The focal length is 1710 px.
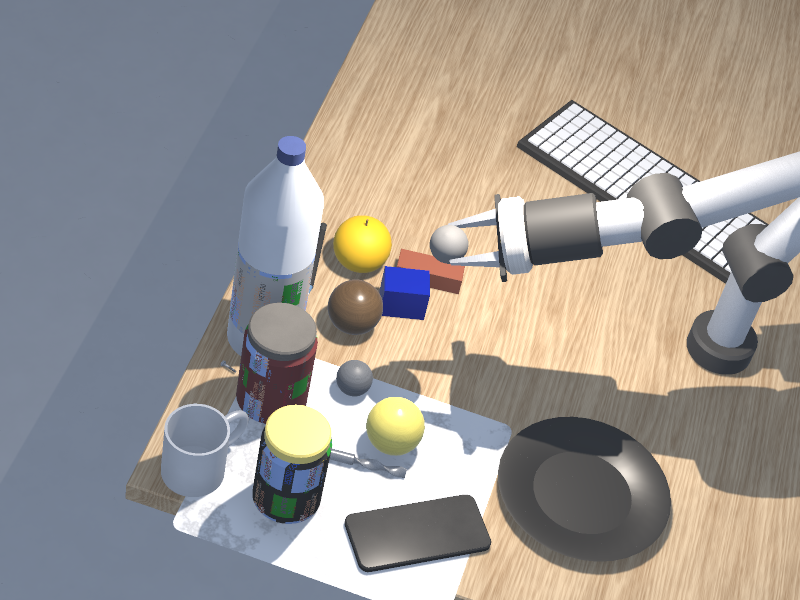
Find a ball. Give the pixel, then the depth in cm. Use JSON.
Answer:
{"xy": [354, 378], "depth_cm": 197.8}

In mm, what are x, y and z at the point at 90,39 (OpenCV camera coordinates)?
(-652, -549, 3611)

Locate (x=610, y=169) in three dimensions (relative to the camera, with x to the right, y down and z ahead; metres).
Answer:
(0.286, -0.177, 2.325)

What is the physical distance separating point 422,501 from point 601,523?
205 mm

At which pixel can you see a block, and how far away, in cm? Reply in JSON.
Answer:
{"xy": [405, 292], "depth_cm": 206.9}

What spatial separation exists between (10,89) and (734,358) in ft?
6.20

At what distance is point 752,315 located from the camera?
2069 mm

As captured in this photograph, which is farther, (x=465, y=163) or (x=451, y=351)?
(x=465, y=163)

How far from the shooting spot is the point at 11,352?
118.94 inches

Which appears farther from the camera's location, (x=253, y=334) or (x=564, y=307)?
(x=564, y=307)

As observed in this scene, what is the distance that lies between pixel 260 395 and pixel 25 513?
1023mm

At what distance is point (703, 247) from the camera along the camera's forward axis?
7.385ft

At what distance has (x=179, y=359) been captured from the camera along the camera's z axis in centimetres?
307.0

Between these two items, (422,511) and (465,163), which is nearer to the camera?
(422,511)

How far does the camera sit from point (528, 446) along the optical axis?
1.98 meters

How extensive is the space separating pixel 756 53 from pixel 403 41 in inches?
21.32

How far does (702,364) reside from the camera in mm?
2119

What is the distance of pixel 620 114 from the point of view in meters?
2.43

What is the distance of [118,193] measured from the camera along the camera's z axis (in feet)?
10.90
